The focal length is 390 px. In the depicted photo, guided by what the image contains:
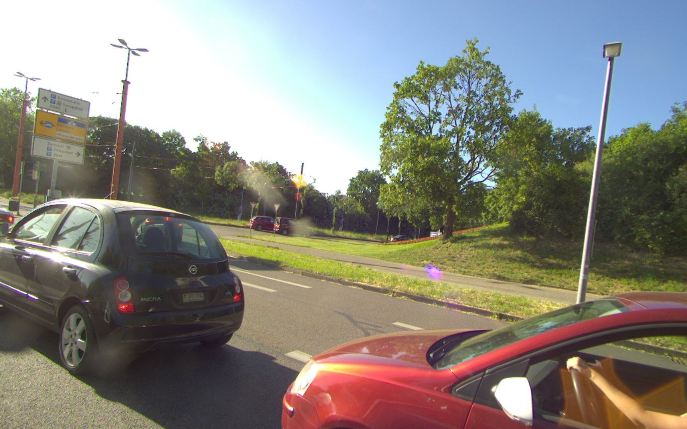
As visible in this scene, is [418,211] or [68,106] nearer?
[68,106]

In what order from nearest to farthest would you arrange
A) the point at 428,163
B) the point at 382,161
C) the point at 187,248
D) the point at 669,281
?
the point at 187,248
the point at 669,281
the point at 428,163
the point at 382,161

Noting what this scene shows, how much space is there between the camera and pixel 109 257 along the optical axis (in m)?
3.57

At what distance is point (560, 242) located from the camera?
19601mm

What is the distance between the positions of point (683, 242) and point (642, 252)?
146 centimetres

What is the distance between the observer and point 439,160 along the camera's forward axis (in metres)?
21.3

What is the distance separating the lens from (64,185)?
213 feet

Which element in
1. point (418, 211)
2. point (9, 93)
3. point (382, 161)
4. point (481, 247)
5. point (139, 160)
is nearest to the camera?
point (481, 247)

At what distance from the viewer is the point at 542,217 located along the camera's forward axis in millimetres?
20537

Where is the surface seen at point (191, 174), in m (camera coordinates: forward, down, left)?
(73.76, -7.01, 28.10)

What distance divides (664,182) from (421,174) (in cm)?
1165

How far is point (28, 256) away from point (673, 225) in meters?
21.4

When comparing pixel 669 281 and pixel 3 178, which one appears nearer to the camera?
pixel 669 281

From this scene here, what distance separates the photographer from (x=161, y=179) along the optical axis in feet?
215

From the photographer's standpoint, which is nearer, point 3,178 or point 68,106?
point 68,106

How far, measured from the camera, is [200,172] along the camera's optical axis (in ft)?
243

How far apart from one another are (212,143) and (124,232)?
79616 millimetres

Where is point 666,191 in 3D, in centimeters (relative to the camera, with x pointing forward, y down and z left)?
(1807, -103, -1495)

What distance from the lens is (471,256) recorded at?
20.1 m

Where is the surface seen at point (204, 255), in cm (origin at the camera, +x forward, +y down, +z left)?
(415, 42, 146)

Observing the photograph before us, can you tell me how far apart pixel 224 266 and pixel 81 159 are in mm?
21354

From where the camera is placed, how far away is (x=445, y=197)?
78.4 ft

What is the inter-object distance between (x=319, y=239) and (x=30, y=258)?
123 feet
